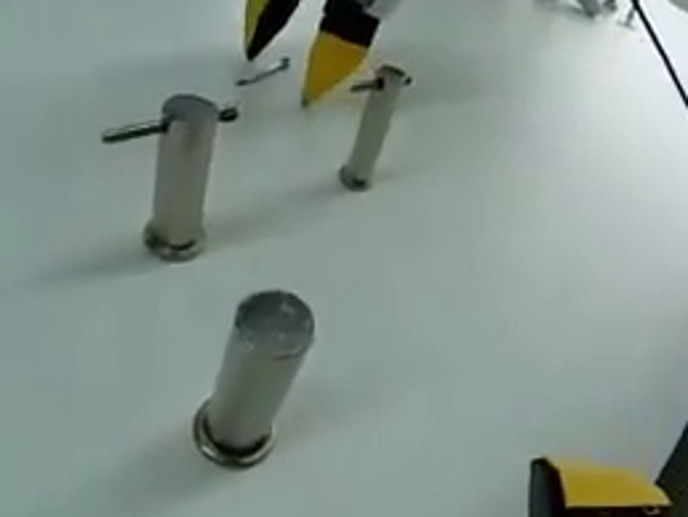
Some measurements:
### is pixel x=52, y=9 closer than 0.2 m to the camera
No

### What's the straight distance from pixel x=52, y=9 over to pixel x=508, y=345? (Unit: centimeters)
Roughly 36.9 cm.

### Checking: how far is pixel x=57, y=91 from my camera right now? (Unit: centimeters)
The depth is 27.2 cm.

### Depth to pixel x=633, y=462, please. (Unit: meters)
0.216 m.

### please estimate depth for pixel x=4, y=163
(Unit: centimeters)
I'd say 22.4 cm.

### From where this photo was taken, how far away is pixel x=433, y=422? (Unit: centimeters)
Its depth is about 20.3 cm.

